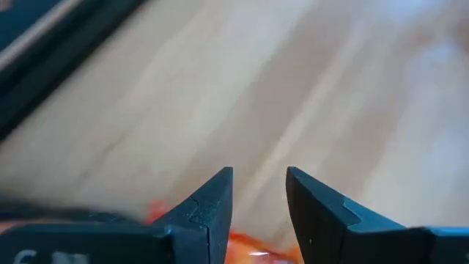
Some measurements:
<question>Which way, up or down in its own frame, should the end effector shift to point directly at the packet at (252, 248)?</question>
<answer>Down.</answer>
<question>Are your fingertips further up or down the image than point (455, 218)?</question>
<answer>Up.</answer>
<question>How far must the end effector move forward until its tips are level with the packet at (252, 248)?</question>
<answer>4.0 cm.</answer>
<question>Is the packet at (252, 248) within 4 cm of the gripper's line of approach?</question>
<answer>no</answer>
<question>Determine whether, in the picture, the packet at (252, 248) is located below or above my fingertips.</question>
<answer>Below.</answer>
